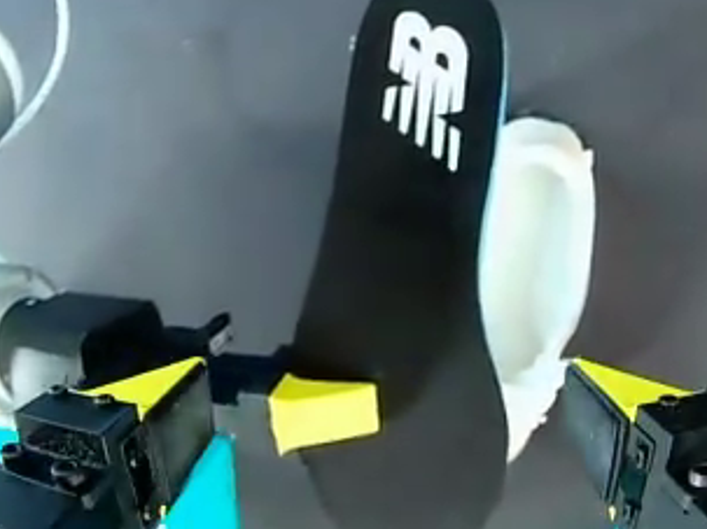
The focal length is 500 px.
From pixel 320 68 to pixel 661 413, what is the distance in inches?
15.25

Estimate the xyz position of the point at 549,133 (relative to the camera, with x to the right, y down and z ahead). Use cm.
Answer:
(11.6, -7.5, 26.9)

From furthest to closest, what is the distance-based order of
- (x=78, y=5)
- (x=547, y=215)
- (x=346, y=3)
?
(x=78, y=5) → (x=346, y=3) → (x=547, y=215)

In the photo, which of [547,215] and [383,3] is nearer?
[383,3]

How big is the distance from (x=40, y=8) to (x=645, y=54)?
2.238ft

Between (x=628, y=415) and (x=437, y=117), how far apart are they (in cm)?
11.0

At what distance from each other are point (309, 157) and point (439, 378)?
284 mm

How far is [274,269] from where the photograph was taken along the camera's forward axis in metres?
0.443

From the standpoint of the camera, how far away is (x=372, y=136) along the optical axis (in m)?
0.158

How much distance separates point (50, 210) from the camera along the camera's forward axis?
20.50 inches

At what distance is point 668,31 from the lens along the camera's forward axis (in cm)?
30.7

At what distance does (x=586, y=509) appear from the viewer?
0.407 meters

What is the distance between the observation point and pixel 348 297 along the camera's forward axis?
0.171 metres

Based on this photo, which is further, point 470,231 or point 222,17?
point 222,17

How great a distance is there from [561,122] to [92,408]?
0.368 meters

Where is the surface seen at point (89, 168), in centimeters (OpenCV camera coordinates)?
(-29.6, -9.5, 48.9)

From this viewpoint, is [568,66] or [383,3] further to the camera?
[568,66]

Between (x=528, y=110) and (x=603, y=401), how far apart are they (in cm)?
31.9

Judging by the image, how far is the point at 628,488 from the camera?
7.2 centimetres

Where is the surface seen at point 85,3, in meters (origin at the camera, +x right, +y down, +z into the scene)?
(-0.323, -0.287, 0.455)

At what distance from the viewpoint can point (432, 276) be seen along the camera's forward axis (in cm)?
16.2

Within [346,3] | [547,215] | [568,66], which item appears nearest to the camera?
[547,215]

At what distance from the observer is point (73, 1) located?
1.509 ft
